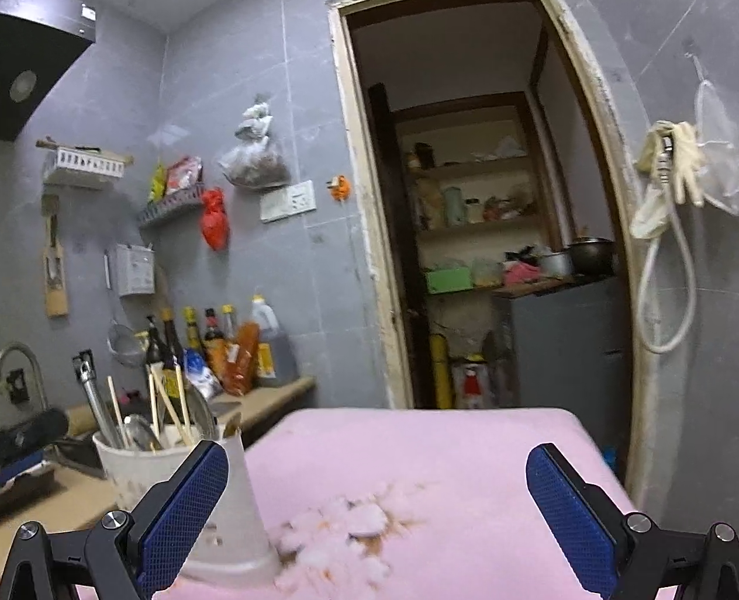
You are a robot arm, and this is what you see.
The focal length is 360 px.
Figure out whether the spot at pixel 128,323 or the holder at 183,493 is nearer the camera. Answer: the holder at 183,493
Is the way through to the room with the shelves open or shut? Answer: It is open, so the shelves in the room beyond can be seen.
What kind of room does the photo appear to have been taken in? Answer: It appears to be a kitchen with grey tiled walls.
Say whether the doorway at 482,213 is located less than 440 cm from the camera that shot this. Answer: yes
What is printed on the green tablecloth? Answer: The tablecloth is pink, with flowers on it.
